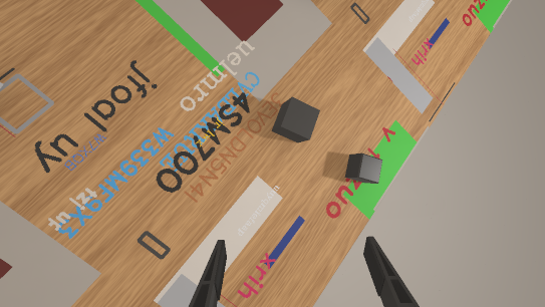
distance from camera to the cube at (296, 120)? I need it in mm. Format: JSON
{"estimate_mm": 290}
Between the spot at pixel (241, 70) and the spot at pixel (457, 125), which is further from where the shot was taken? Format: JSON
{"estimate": "spot at pixel (457, 125)"}
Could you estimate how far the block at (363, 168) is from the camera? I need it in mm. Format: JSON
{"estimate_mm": 317}
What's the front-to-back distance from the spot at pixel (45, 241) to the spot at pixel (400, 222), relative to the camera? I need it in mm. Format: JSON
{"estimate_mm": 921}
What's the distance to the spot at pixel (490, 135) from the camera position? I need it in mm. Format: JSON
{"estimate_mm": 1364}
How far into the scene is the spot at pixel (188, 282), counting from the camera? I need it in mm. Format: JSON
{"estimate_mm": 284}
